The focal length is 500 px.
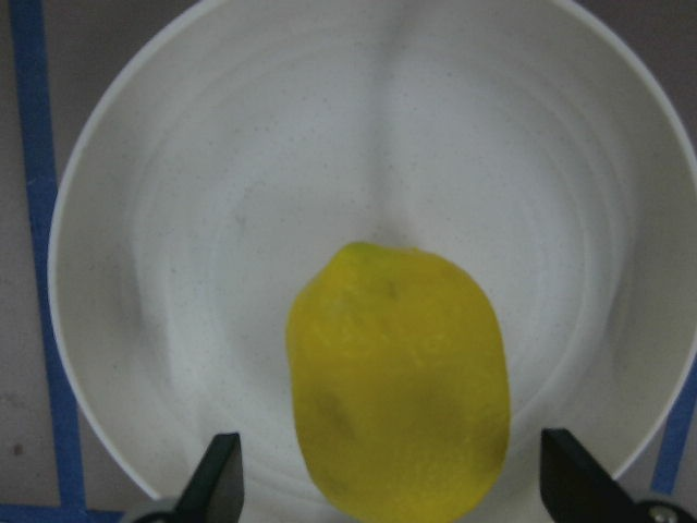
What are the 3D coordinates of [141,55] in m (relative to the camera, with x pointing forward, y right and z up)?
(0.132, -0.056, 0.053)

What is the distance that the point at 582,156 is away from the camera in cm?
15.8

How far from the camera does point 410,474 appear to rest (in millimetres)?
120

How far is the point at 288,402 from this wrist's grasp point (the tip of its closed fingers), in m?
0.043

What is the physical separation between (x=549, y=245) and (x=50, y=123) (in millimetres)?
167

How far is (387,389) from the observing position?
0.116m

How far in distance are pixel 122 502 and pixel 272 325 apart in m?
0.100

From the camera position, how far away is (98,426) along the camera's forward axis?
15.9 centimetres

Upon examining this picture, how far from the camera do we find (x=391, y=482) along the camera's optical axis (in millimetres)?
121

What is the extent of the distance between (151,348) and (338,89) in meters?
0.106

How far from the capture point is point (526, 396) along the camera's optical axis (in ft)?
0.601

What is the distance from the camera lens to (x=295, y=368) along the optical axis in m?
0.128

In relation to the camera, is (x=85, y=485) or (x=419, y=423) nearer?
(x=419, y=423)

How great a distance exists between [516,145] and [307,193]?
0.224 feet

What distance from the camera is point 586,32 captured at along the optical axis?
0.134m

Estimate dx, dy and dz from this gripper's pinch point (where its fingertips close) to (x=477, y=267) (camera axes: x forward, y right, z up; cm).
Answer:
(1.2, 3.1, 5.7)

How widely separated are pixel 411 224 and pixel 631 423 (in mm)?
98

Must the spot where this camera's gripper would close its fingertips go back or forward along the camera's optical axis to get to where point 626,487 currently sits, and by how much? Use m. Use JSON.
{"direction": "forward", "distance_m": 0.042}

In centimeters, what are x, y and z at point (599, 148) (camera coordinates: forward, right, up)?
(15.6, 7.6, 3.4)

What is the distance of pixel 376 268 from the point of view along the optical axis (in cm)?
12.5

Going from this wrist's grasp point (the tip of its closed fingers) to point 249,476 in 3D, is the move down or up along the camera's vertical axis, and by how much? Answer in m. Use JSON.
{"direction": "down", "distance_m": 0.019}

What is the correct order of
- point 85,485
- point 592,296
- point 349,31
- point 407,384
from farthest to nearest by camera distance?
point 85,485, point 592,296, point 349,31, point 407,384

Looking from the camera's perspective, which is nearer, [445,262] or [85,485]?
[445,262]

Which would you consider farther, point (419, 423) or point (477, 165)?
point (477, 165)

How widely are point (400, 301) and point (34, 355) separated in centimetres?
14.3

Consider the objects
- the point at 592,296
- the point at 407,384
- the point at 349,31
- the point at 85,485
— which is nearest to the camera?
the point at 407,384

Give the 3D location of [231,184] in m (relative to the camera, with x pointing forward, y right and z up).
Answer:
(0.162, -0.040, 0.024)
